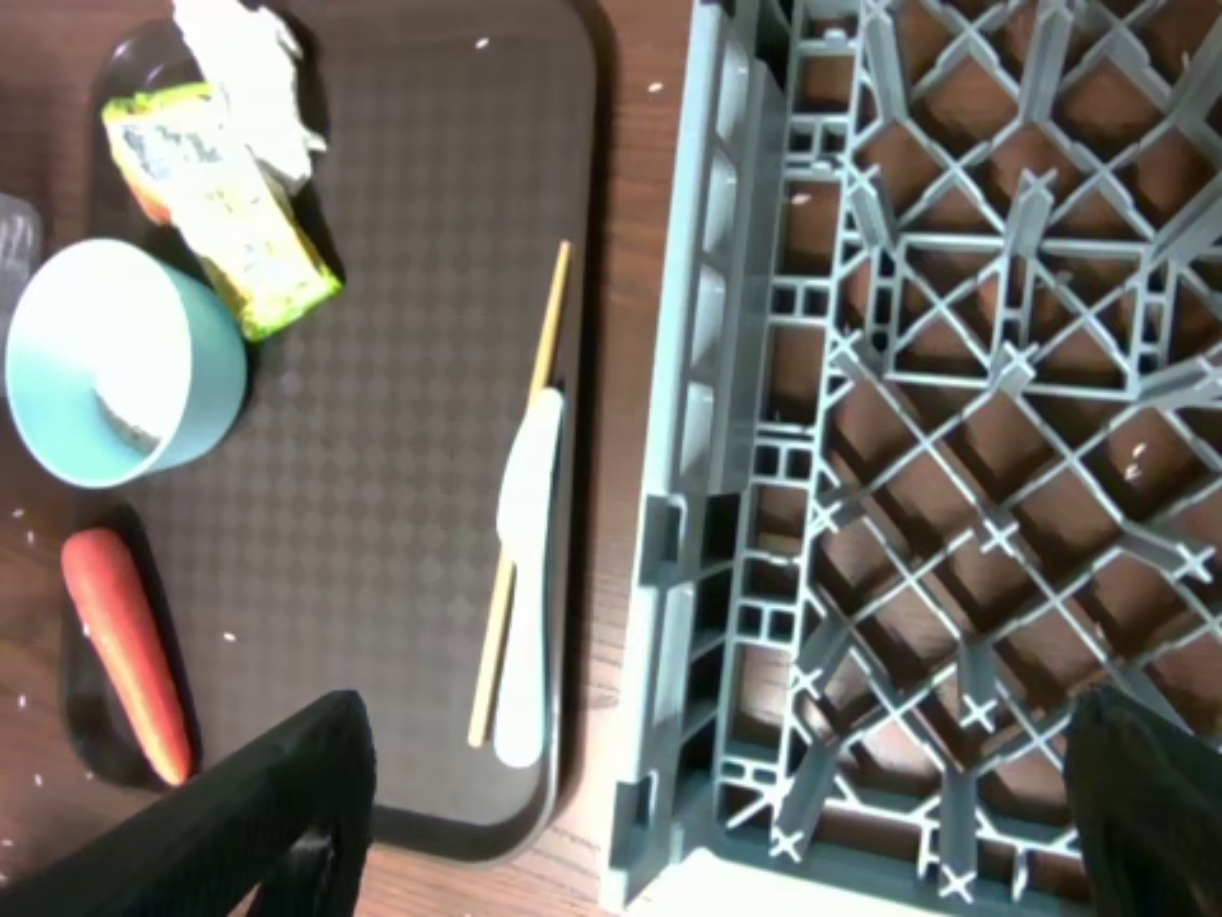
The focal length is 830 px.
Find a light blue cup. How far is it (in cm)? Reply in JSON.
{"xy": [126, 329], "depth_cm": 43.2}
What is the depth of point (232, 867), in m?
0.072
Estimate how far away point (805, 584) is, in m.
0.338
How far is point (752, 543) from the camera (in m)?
0.351
